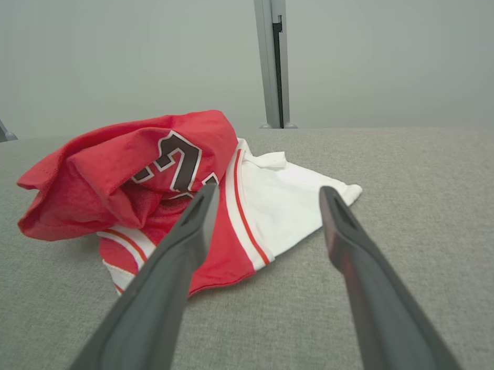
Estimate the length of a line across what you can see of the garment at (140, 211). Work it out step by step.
Actual size ≈ 26.1 cm
Endpoints: (22, 232), (330, 178)
Apparent size = √((330 − 22)² + (232 − 178)²) = 313 px
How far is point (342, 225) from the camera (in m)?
0.084
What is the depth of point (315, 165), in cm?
29.7
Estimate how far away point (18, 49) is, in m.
0.696
